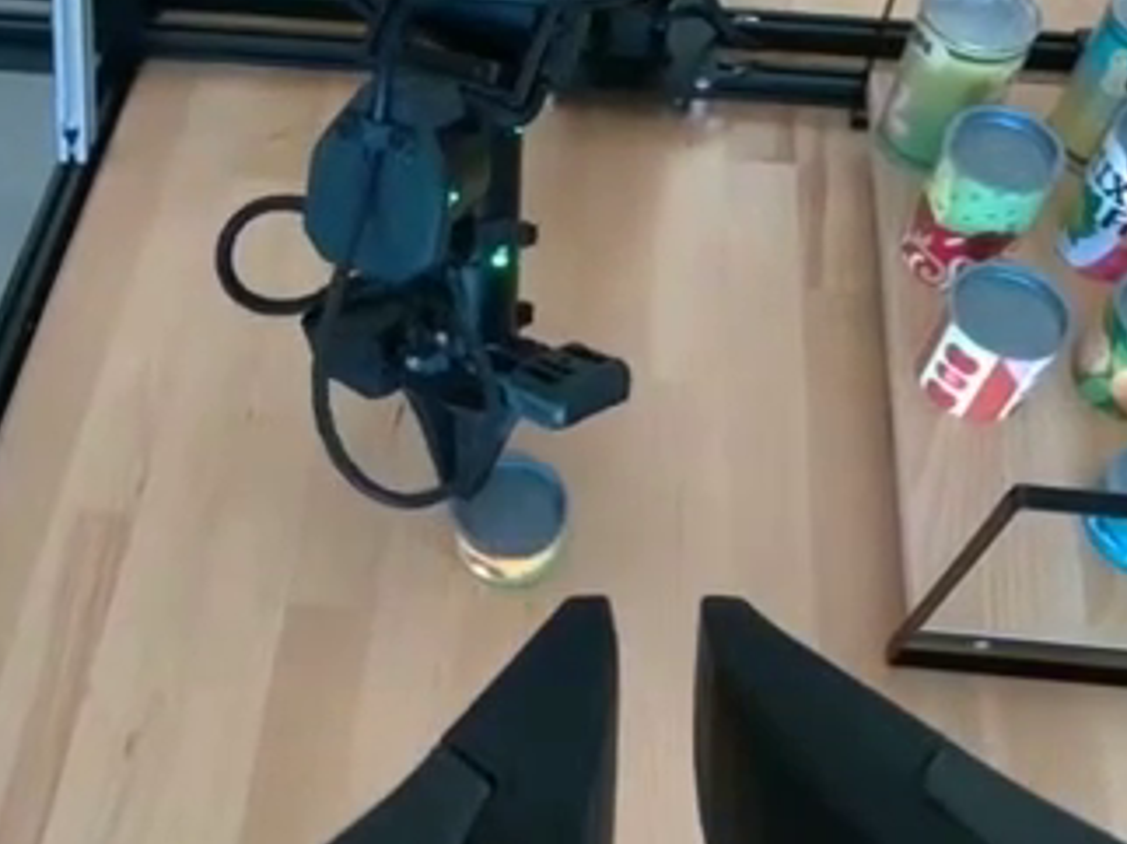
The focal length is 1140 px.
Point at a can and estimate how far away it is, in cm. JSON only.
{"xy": [995, 348], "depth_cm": 57.7}
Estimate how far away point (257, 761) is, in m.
0.567
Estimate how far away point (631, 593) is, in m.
0.616
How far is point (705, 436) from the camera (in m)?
0.668
